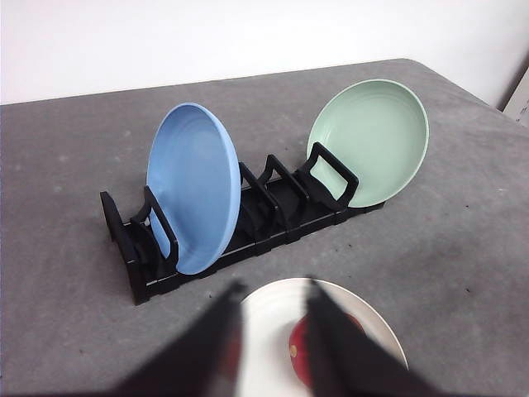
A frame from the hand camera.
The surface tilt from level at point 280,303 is 27°.
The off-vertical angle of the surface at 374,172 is 42°.
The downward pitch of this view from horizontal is 43°.
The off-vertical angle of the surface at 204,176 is 17°.
